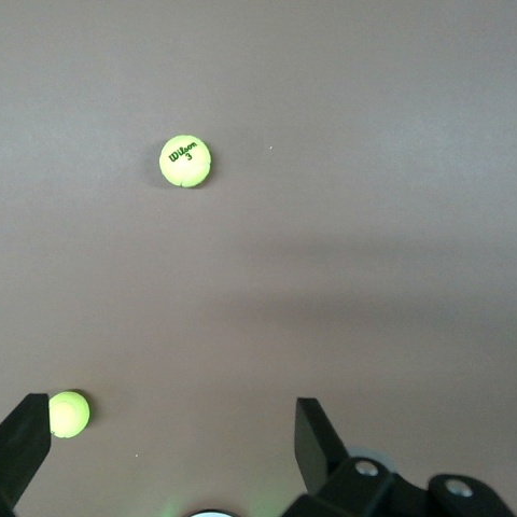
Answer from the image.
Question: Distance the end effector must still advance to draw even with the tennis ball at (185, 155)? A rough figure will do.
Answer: 15 in

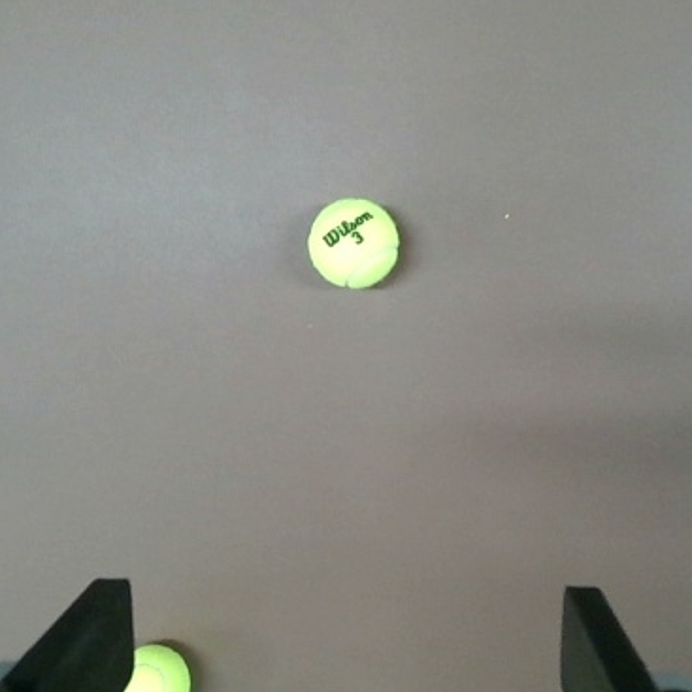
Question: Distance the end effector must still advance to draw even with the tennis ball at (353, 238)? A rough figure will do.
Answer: 15 in

